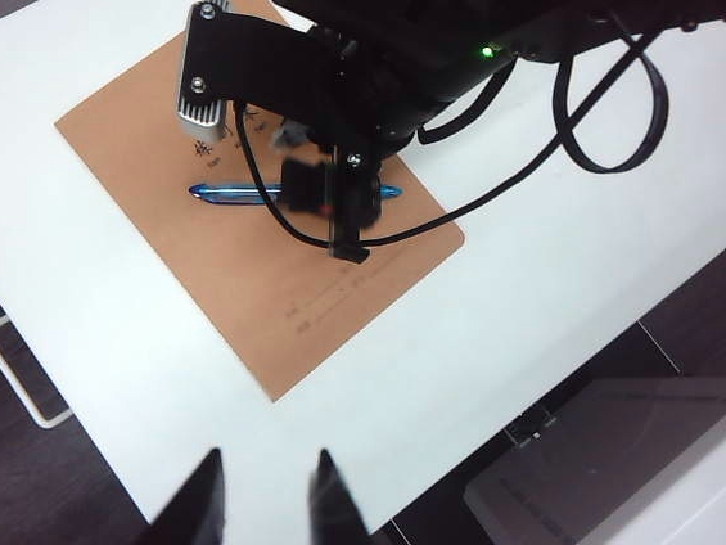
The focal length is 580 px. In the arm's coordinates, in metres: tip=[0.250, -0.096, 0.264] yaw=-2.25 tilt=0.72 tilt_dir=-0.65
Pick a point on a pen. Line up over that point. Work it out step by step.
Pen: pixel (225, 192)
Going straight down, the gripper lands at: (319, 388)
Offset right in the picture ≈ -0.069 m
Offset up in the picture ≈ 0.133 m
Picture right, in the arm's axes = (cos(yaw), sin(yaw)) = (cos(-2.25), sin(-2.25)) = (-0.628, -0.778)
Picture up, in the arm's axes = (-sin(yaw), cos(yaw)) = (0.778, -0.628)
Move = offset right × picture right + offset up × picture up = -0.069 × (-0.628, -0.778) + 0.133 × (0.778, -0.628) = (0.147, -0.030) m
Target = tip + move = (0.250, -0.096) + (0.147, -0.030) = (0.397, -0.126) m
Length of the move = √(0.147² + (-0.030)²) = 0.150 m
Already lined up (within 0.02 m)? 0.150 ≥ 0.02, so no
